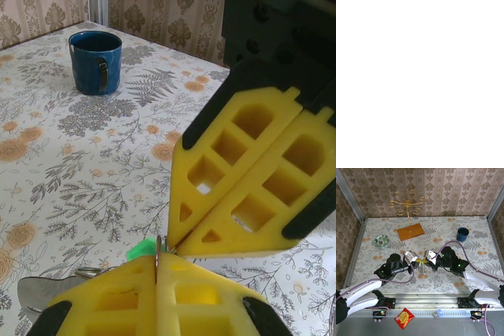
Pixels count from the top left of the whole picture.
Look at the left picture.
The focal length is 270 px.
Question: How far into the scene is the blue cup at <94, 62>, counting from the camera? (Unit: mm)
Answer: roughly 434 mm

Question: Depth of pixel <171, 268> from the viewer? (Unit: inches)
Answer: roughly 3.2 in

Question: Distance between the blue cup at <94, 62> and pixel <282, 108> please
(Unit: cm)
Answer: roughly 40.8 cm

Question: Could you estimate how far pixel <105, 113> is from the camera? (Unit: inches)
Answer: roughly 18.1 in

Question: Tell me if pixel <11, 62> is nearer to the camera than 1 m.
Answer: yes

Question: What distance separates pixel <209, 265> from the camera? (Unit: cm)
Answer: roughly 29.4 cm

